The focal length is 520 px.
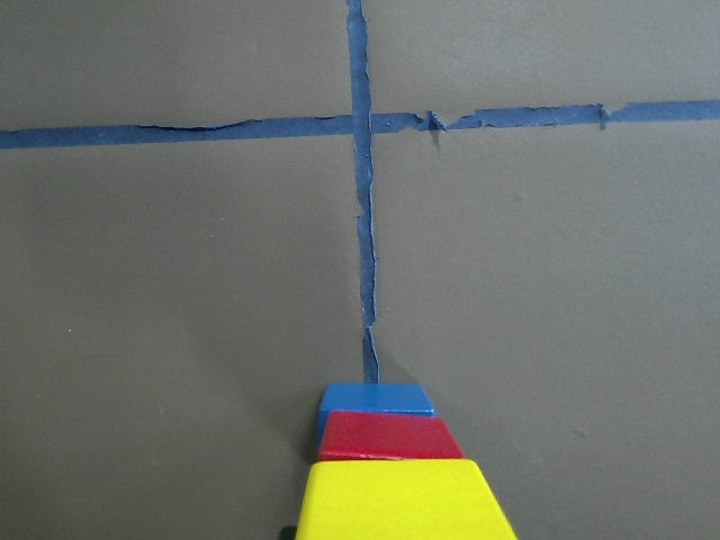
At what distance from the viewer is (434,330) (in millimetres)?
272

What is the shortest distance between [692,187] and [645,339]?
83 millimetres

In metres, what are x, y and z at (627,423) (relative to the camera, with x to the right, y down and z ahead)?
(0.139, 0.079, 0.273)

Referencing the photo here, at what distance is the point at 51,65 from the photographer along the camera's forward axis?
27.1 cm

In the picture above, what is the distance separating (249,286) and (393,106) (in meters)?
0.120

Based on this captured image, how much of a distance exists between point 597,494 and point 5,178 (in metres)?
0.350

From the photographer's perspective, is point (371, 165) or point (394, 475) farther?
point (371, 165)

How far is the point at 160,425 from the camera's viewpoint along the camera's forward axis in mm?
271

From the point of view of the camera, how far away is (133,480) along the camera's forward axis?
27.1 centimetres

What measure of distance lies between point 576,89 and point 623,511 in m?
0.222

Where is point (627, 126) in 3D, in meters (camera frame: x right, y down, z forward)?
(0.139, -0.077, 0.273)

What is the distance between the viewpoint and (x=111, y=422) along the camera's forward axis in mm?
271

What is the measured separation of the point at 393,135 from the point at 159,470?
0.212 meters

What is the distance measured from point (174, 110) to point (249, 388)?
14.9cm

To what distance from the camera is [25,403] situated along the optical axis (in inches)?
10.66

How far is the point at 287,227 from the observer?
10.70 inches

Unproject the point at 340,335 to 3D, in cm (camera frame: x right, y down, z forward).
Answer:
(-1.1, 3.3, 27.2)

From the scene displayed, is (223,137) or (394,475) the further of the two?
(223,137)

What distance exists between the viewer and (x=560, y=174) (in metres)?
0.273

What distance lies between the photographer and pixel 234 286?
272 millimetres

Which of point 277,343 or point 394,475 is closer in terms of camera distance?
point 394,475
